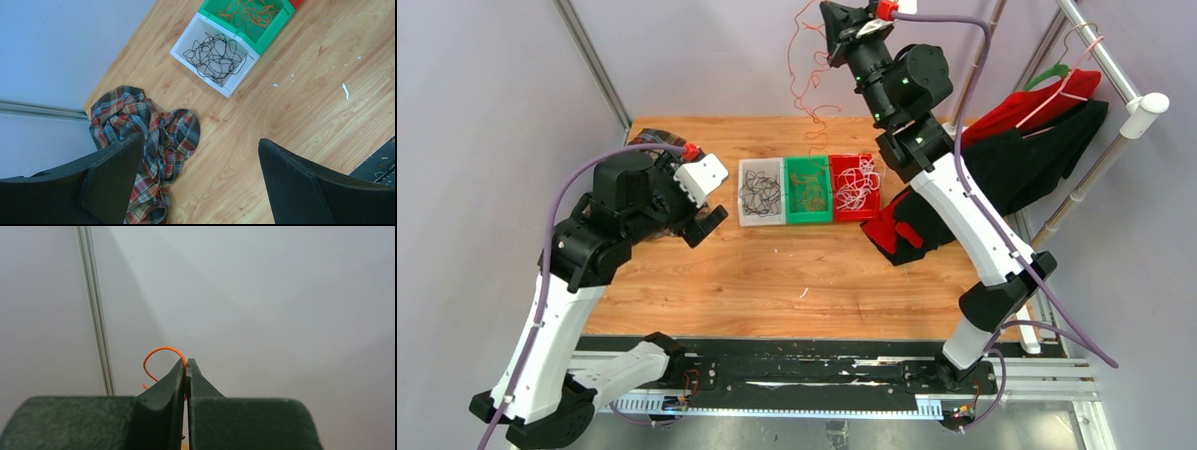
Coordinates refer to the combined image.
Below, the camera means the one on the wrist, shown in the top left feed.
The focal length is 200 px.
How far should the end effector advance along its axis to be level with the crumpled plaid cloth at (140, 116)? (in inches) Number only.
10.4
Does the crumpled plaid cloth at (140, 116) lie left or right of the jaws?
left
